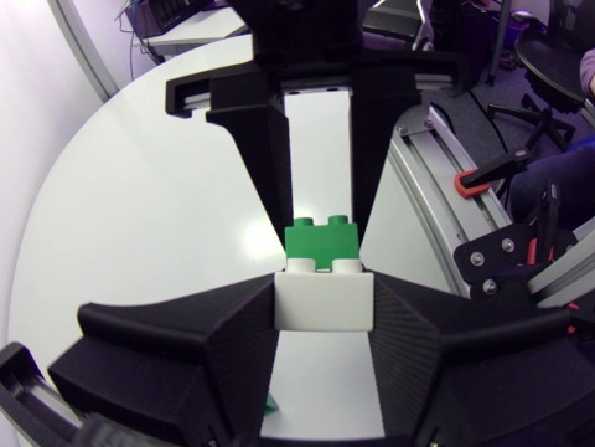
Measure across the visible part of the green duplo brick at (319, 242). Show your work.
Real size ≈ 3.2 cm
Endpoints: (285, 245), (357, 240)
Size in pixels = √((357 - 285)² + (245 - 240)²) = 72 px
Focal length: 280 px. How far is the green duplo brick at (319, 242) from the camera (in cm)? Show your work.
Depth = focal length × real size / size in pixels = 280 × 3.2 / 72 = 12.4 cm
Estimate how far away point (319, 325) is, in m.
0.09
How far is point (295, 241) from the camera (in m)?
0.12
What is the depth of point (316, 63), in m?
0.12
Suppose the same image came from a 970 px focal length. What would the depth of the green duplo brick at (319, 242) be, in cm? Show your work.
Depth = focal length × real size / size in pixels = 970 × 3.2 / 72 = 43.1 cm
